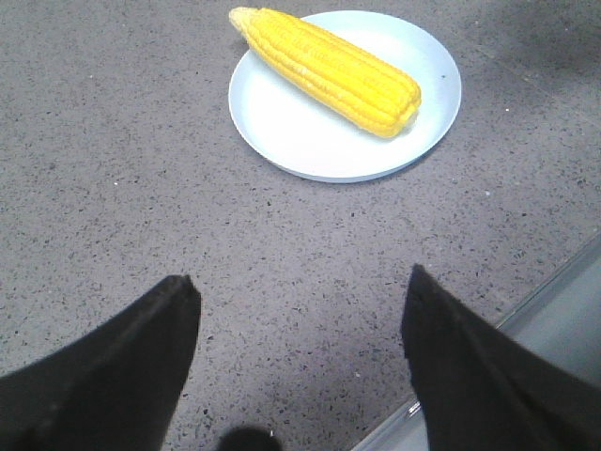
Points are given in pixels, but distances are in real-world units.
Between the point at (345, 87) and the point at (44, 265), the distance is 24.7 cm.
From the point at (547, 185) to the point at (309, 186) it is 16.7 cm.
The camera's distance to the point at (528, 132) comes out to 35.1 cm.
